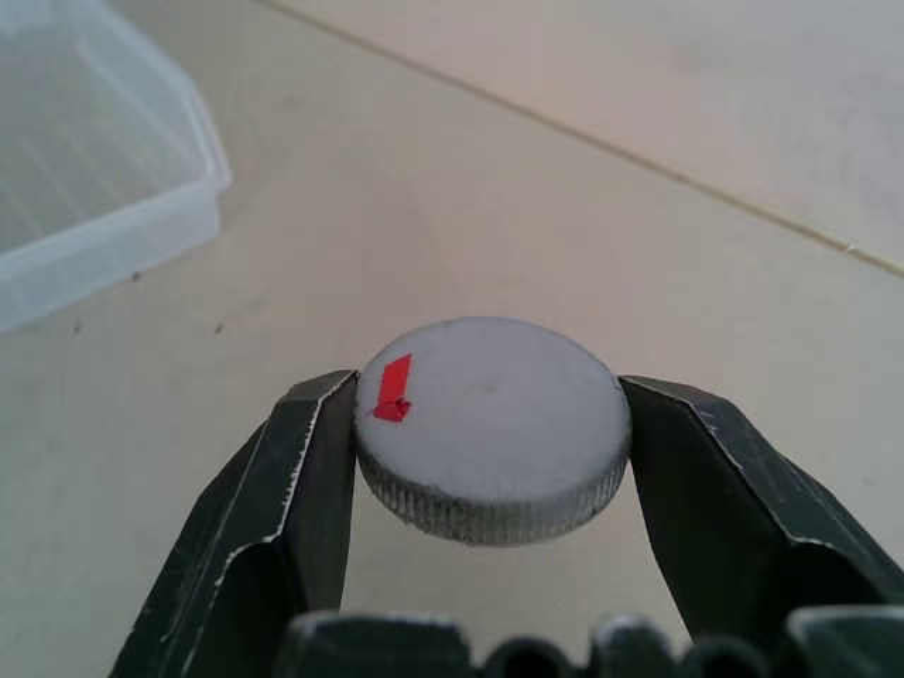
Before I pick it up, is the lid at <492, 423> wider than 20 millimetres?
Yes
